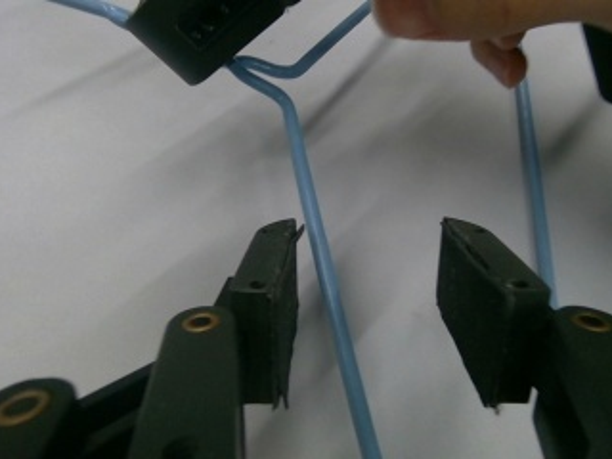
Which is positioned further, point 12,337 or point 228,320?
point 12,337

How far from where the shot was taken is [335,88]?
17.3cm

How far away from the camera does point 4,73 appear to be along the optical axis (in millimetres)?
166

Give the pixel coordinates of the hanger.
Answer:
(308, 192)

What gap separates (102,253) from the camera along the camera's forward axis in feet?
0.439

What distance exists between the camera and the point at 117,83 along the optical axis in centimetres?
16.7

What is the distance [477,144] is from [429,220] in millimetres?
44

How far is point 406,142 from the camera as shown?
0.163 metres

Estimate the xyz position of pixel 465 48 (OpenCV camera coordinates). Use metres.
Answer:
(0.075, -0.085, 0.191)

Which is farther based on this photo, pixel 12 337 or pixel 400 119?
pixel 400 119

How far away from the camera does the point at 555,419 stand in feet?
0.210

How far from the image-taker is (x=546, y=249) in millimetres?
143

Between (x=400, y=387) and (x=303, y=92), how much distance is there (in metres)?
0.118

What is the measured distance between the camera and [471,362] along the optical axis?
0.272 ft

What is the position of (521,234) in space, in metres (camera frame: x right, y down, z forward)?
(0.078, 0.002, 0.146)

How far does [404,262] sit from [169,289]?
76mm

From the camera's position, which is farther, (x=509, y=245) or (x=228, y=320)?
(x=509, y=245)

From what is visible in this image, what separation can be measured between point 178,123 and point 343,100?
0.066m
